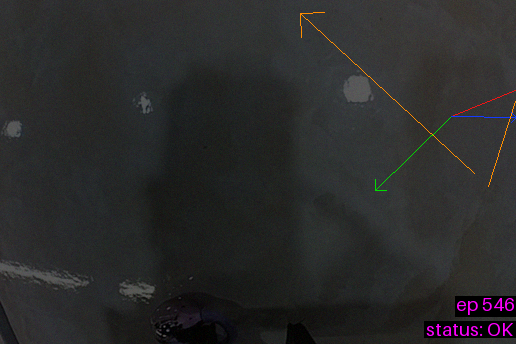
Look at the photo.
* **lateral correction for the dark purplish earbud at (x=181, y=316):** 2.3 cm to the left.
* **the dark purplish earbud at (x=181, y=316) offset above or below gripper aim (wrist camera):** 0.8 cm up.
